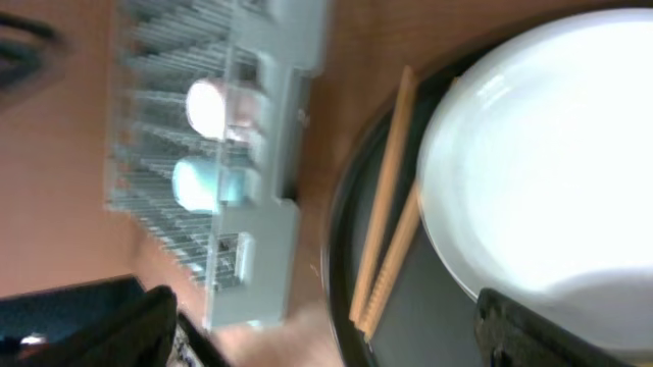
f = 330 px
| point (91, 83) depth (from camera) | 30.6 inches |
| point (249, 143) depth (from camera) | 14.0 inches |
| point (310, 111) depth (from camera) | 15.3 inches |
| point (51, 228) depth (from camera) | 30.6 inches |
| point (321, 167) depth (from camera) | 14.7 inches |
